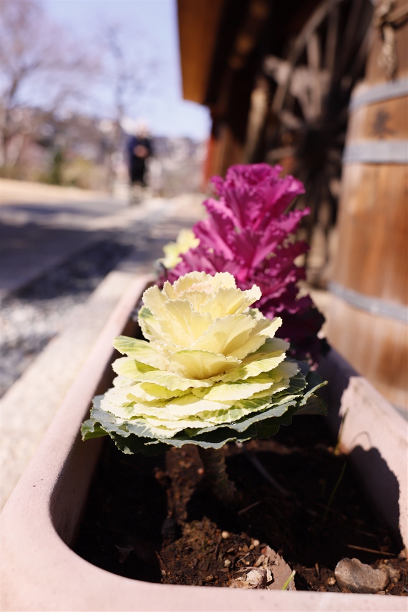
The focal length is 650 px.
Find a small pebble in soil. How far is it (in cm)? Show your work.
Position in the image: (360, 577)
Edges: (334, 569), (386, 584)
Apparent size = √((386 − 334)² + (584 − 569)²) = 54 px
Actual size ≈ 3.9 cm
Depth = focal length × actual size / apparent size = 650 × 3.9 / 54 = 46.9 cm
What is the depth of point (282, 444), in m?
0.69
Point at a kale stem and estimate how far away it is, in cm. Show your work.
Position in the image: (218, 474)
Edges: (206, 449), (230, 503)
Apparent size = √((230 − 206)² + (503 − 449)²) = 59 px
Actual size ≈ 4.8 cm
Depth = focal length × actual size / apparent size = 650 × 4.8 / 59 = 52.9 cm
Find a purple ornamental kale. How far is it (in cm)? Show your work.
Position in the image: (257, 248)
Edges: (228, 171), (312, 360)
Apparent size = √((312 − 228)² + (360 − 171)²) = 207 px
Actual size ≈ 19.4 cm
Depth = focal length × actual size / apparent size = 650 × 19.4 / 207 = 60.9 cm
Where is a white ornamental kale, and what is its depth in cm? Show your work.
Position in the image: (201, 371)
Edges: (95, 402), (287, 347)
Apparent size = √((287 − 95)² + (402 − 347)²) = 200 px
Actual size ≈ 14.3 cm
Depth = focal length × actual size / apparent size = 650 × 14.3 / 200 = 46.5 cm
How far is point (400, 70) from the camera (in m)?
0.91
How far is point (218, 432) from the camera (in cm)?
44.7
